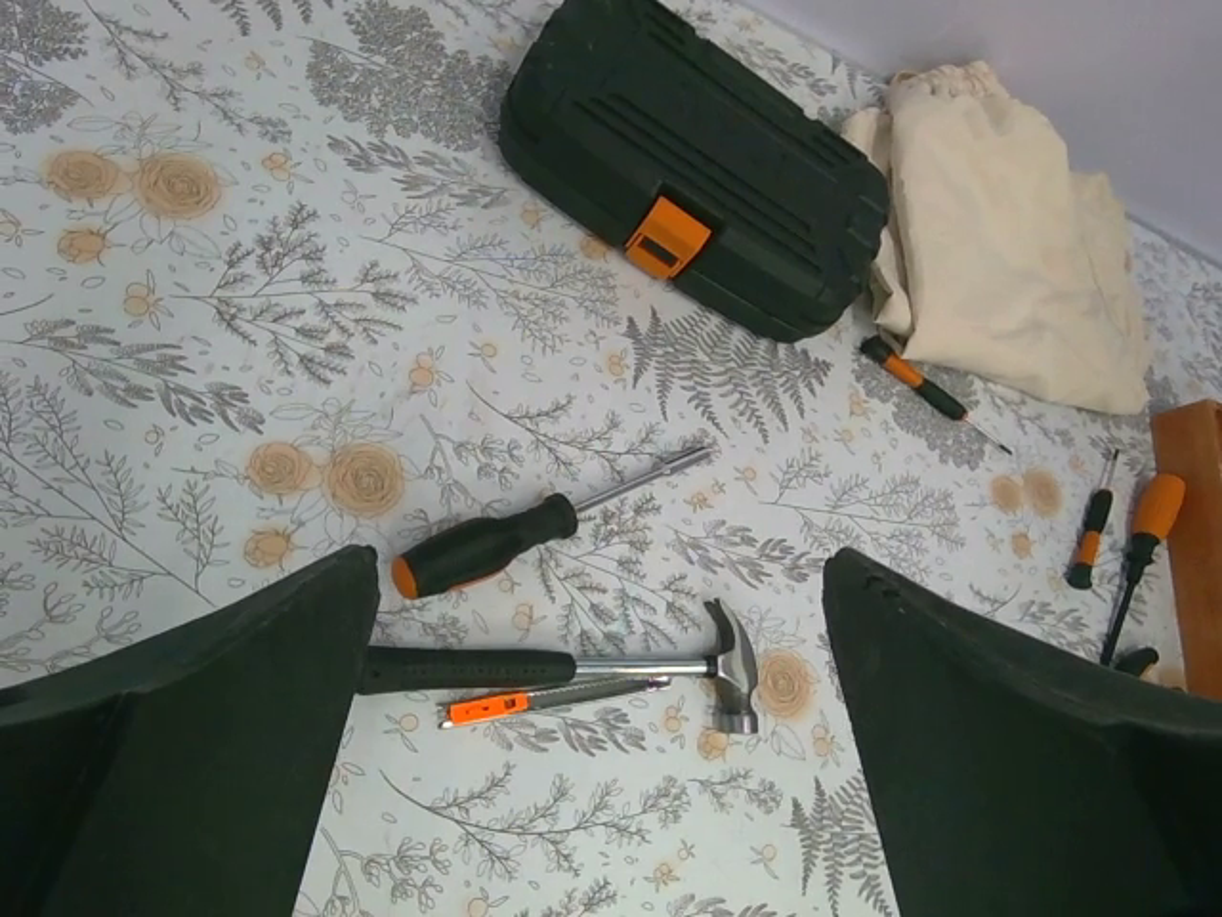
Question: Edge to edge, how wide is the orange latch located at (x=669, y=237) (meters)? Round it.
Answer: 0.04

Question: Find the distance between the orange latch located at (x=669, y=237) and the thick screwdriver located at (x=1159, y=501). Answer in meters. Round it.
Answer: 0.46

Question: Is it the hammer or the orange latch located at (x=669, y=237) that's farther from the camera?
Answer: orange latch

